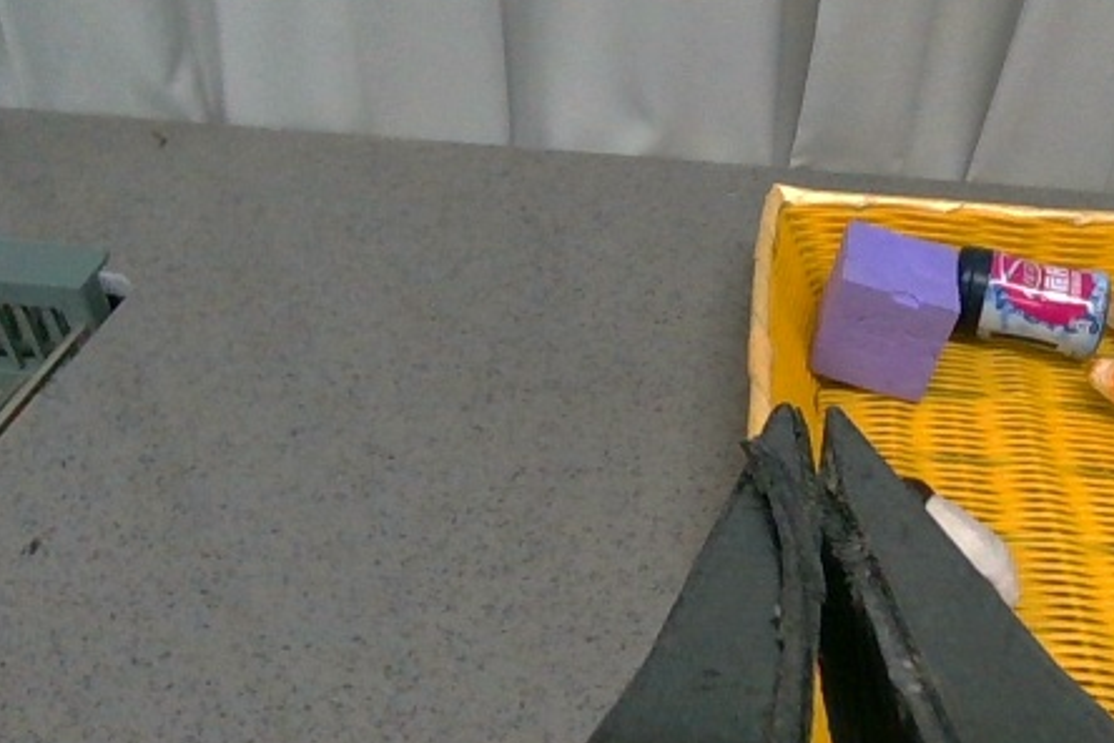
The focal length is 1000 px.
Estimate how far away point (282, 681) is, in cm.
36.9
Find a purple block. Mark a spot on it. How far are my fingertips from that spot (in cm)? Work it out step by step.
Where the fingertips would meet: at (802, 440), depth ≈ 10.2 cm
Purple block: at (889, 307), depth ≈ 47.6 cm
Forward = object depth − fingertip depth = 47.6 − 10.2 = 37.4 cm
Right of the fingertips ≈ 7.9 cm
Down from the fingertips ≈ 0.5 cm
Straight-line distance = √(forward² + right² + down²) = √(37.4² + 7.9² + 0.5²) = 38.2 cm
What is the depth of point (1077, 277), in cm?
52.9
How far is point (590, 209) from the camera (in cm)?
65.5
